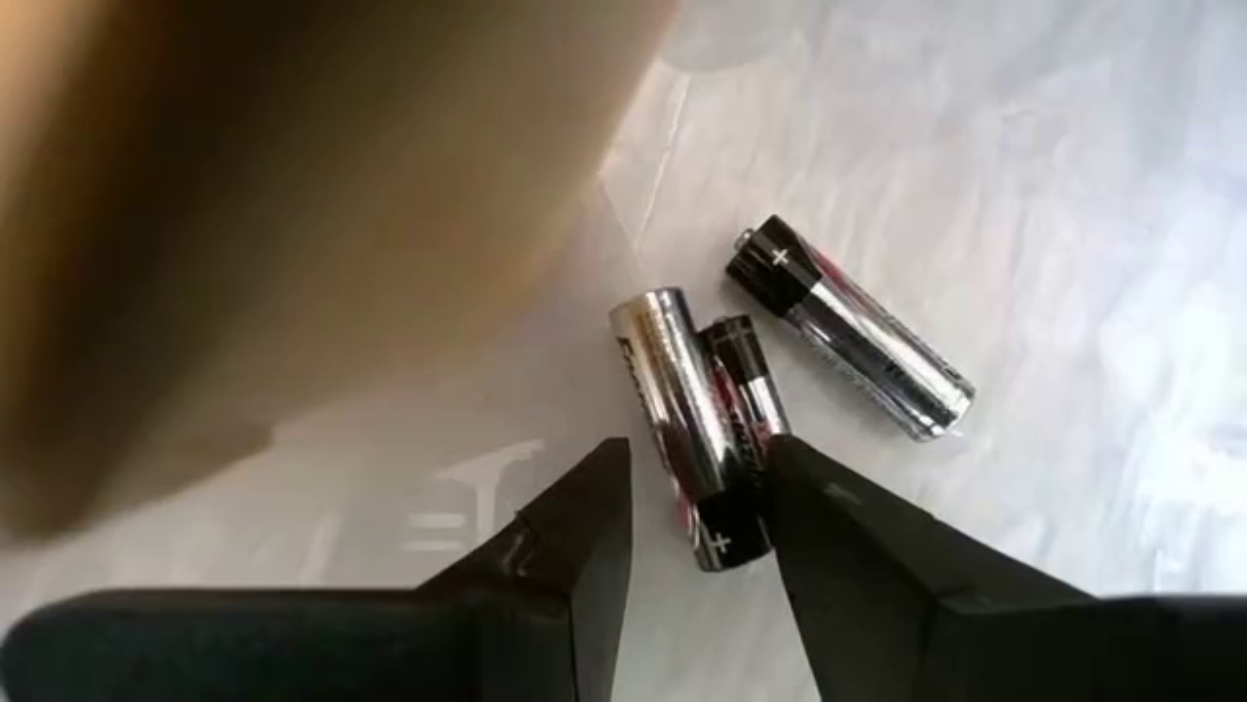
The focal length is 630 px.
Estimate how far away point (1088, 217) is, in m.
0.134
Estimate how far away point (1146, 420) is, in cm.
13.1
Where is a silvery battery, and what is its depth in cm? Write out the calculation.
Position in the image: (786, 273)
Edges: (744, 234), (955, 422)
Apparent size = √((955 - 744)² + (422 - 234)²) = 283 px
True size ≈ 5.4 cm
Distance from the camera = focal length · true size / apparent size = 630 · 5.4 / 283 = 12.0 cm
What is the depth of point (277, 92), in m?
0.129
